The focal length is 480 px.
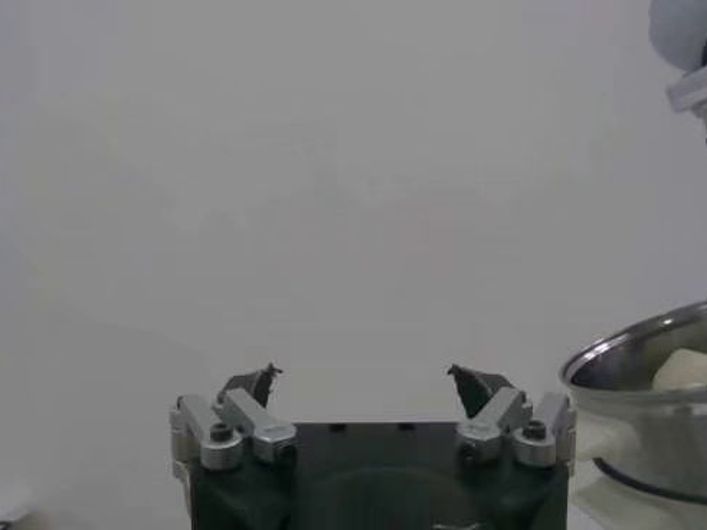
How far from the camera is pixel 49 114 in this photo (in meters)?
0.65

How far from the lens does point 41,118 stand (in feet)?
2.14

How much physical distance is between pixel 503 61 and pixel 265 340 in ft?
1.72

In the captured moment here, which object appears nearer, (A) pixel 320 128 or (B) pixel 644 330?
(B) pixel 644 330

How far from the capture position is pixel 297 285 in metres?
0.66

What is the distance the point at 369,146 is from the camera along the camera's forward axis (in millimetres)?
672

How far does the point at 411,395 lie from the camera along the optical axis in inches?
25.87

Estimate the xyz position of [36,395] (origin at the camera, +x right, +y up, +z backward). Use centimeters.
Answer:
(-44.0, -18.1, -63.8)

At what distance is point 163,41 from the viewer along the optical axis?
2.167ft

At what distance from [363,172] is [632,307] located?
0.43m

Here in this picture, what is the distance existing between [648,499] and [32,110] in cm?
82.5

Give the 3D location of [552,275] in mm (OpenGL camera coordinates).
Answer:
(280, -15, -676)

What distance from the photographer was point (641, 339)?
0.48 m

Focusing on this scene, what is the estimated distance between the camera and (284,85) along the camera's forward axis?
0.67 metres

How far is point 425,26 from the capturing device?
2.248ft

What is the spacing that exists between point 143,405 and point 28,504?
208mm

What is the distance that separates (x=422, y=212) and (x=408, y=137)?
0.356 feet

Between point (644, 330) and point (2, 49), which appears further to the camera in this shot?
point (2, 49)

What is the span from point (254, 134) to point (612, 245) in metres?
0.53

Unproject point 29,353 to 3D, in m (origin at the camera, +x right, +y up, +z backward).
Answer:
(-0.452, -0.123, -0.641)
